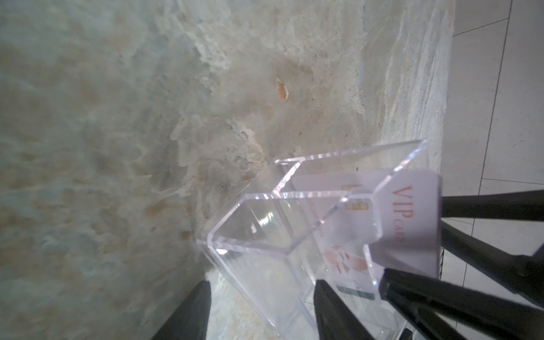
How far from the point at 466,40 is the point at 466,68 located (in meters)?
0.043

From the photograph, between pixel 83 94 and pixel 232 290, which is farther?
pixel 232 290

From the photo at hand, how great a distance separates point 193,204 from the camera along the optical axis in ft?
0.295

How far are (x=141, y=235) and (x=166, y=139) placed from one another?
0.039 m

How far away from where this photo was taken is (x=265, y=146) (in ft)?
0.362

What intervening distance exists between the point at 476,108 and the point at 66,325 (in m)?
0.589

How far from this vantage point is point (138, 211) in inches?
3.03

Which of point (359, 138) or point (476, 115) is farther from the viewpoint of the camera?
point (476, 115)

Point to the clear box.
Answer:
[250, 224]

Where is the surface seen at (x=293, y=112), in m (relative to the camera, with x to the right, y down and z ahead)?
(0.019, -0.040, 0.120)

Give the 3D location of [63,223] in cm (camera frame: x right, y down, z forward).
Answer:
(-6.8, 1.4, 6.4)

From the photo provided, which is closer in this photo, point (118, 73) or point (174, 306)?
point (118, 73)

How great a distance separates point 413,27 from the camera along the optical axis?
211mm

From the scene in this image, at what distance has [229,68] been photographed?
91 millimetres

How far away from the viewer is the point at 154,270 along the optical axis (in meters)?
0.084

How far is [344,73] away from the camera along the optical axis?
5.76 inches

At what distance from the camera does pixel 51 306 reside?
0.214 ft

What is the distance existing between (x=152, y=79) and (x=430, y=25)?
0.337 m
